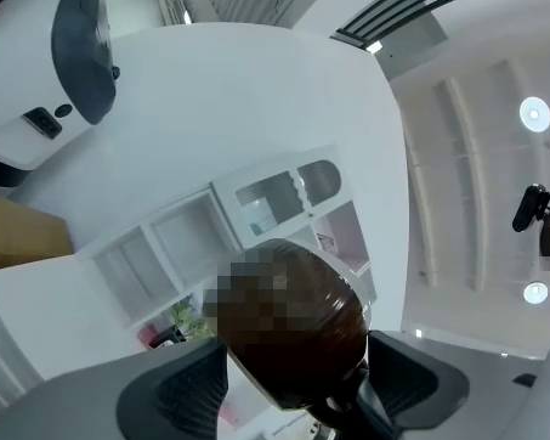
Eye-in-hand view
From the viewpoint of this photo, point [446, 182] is 3.40 m away.
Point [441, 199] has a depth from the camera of 3.59 m.
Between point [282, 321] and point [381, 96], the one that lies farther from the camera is point [381, 96].
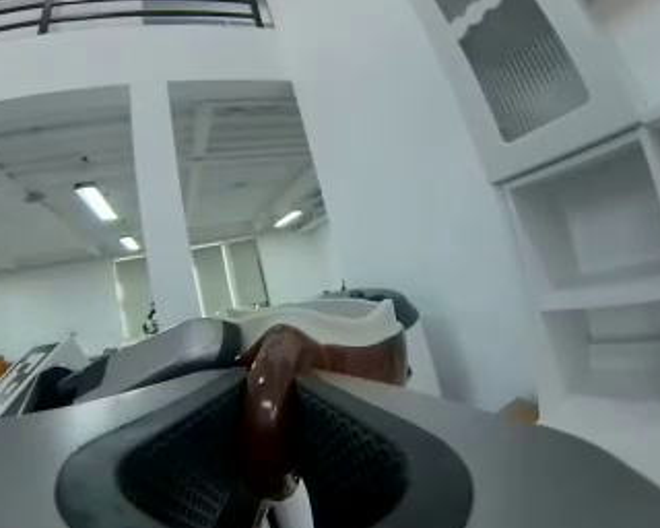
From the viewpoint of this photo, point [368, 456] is 0.08 m away.
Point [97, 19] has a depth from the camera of 1.37 m.
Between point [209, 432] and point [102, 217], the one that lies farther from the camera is point [102, 217].
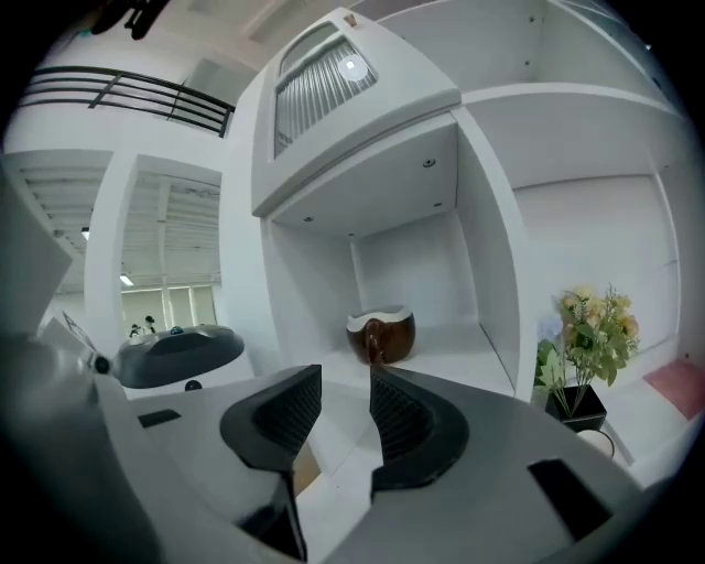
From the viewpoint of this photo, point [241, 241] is 0.85 m away.
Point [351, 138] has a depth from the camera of 0.13 m.
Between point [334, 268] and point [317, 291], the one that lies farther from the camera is point [334, 268].
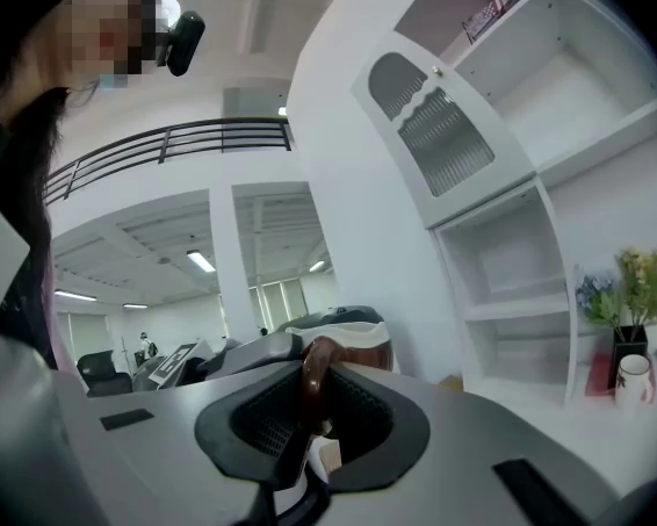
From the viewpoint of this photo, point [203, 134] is 1.72 m away.
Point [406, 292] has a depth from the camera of 0.88 m.
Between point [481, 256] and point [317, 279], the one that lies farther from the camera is point [317, 279].
